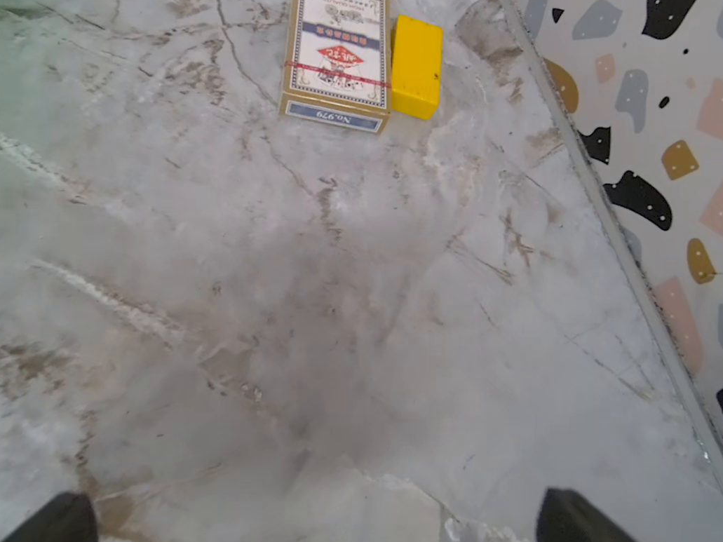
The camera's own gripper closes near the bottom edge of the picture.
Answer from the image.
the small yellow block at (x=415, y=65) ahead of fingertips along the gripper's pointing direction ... 22.9 cm
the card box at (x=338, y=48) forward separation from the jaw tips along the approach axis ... 21.7 cm
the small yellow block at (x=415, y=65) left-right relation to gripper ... right
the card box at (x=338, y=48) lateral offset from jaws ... 0.7 cm to the right
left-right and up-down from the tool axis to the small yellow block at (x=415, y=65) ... 5.3 cm to the right; 5.3 cm up
